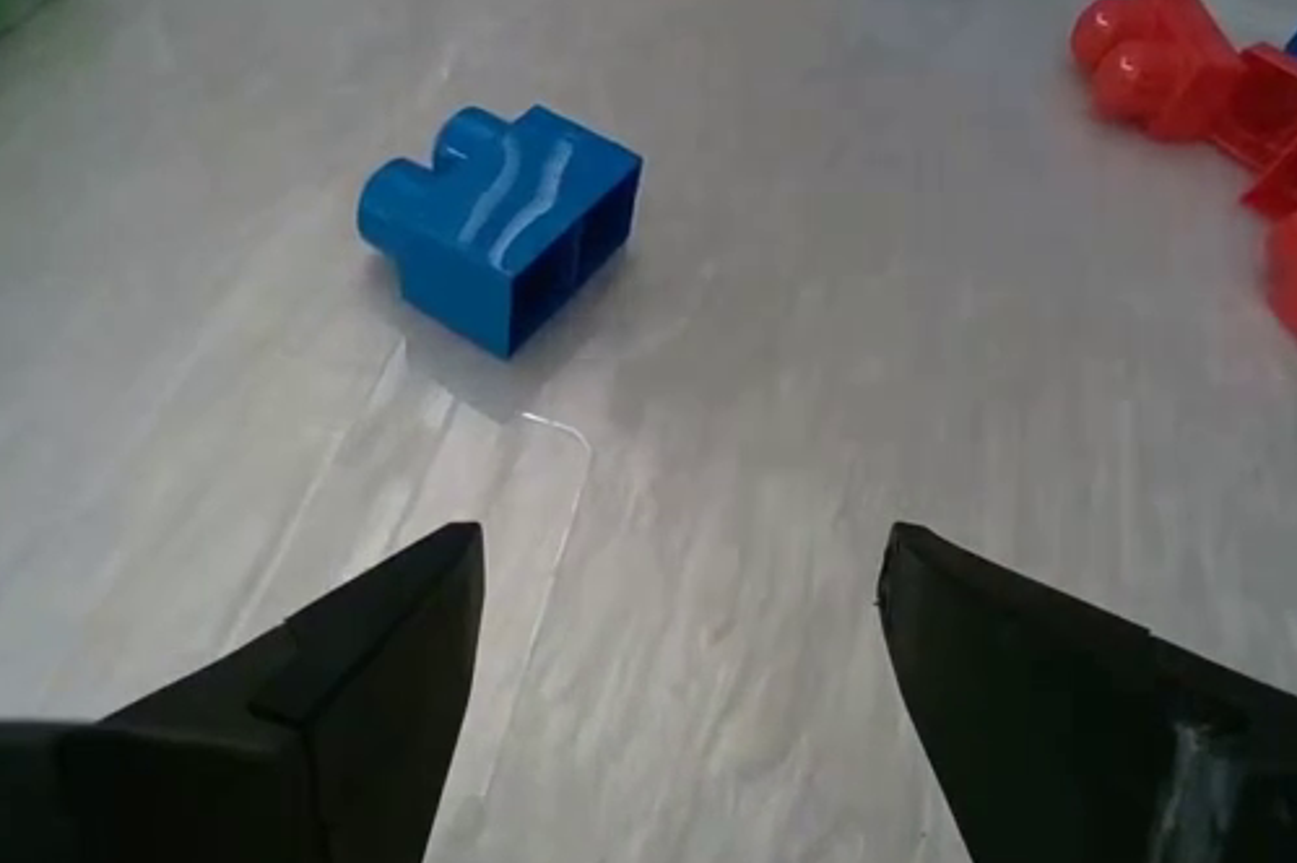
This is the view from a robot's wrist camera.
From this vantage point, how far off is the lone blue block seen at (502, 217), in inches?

8 inches

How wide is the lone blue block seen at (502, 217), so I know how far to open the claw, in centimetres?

7 centimetres

